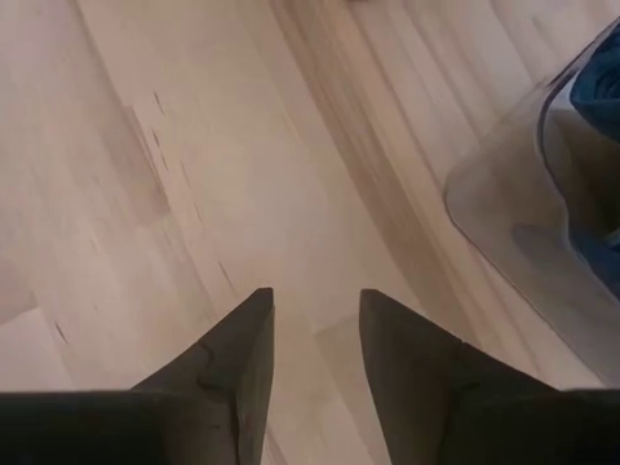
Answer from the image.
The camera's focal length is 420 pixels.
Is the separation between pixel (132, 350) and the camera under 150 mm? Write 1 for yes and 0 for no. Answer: 0
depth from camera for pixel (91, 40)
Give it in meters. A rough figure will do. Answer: 0.26 m
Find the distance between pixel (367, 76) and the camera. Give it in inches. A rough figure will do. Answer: 11 in
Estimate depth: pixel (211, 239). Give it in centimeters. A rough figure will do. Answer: 26 cm
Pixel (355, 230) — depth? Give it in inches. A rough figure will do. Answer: 11 in
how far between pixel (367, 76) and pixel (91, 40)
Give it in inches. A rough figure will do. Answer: 7 in
